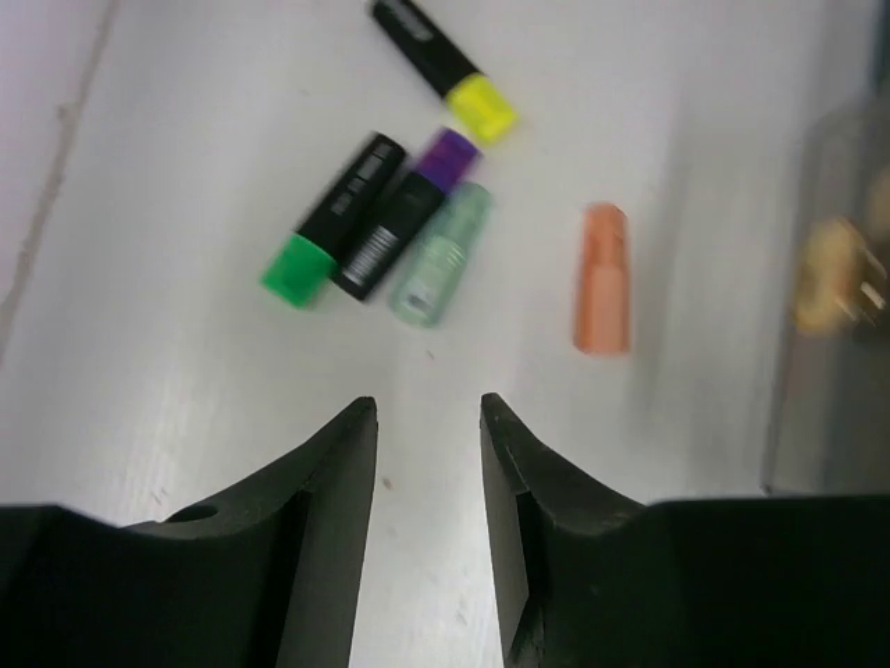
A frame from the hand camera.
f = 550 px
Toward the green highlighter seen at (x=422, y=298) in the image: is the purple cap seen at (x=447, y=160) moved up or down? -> down
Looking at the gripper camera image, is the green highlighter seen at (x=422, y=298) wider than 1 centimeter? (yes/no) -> yes
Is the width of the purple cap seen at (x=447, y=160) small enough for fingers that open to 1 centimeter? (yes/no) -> no
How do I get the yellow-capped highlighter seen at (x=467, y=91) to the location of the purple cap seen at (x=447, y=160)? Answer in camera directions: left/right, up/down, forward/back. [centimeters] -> left 1.1, down 4.0, back 0.5
